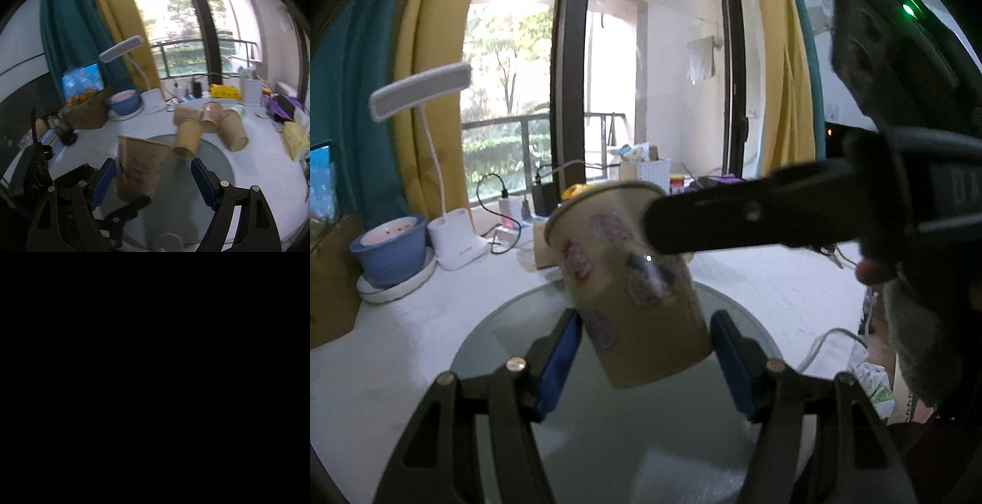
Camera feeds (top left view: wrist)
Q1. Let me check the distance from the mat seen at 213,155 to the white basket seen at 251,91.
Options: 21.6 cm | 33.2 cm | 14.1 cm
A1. 33.2 cm

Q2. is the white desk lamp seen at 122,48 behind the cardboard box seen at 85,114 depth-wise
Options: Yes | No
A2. No

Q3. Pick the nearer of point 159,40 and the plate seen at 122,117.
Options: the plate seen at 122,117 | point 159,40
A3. the plate seen at 122,117

